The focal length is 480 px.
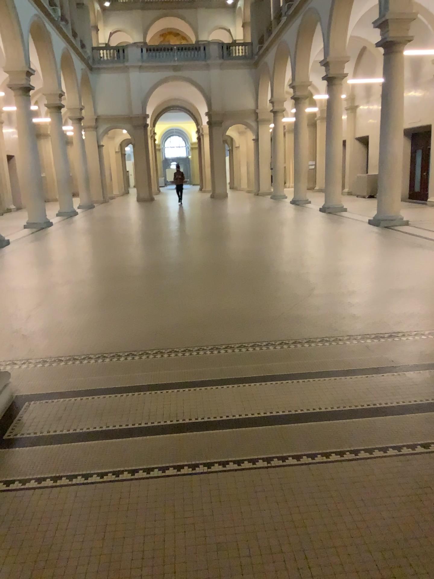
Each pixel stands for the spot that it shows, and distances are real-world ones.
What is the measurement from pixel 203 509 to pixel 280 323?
2.59m

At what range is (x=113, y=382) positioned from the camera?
3625 mm

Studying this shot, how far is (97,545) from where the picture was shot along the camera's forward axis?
203 centimetres

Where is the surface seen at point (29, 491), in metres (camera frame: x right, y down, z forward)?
(-0.94, 1.04, 2.41)

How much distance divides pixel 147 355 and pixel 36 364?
92 centimetres

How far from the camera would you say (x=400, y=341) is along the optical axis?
4.13 metres

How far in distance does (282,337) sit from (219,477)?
2076 mm

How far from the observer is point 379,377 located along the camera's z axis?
3494 mm

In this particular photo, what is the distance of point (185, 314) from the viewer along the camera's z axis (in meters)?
4.98

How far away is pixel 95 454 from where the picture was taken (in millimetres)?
2682

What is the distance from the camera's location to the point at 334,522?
6.90 feet

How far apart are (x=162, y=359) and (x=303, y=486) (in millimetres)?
1916

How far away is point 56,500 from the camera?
233cm

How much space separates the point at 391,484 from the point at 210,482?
34.7 inches

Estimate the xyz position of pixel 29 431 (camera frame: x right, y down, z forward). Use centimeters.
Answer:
(-115, 92, 296)

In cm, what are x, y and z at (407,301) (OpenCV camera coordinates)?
(197, 18, 495)

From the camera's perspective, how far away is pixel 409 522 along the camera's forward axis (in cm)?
209
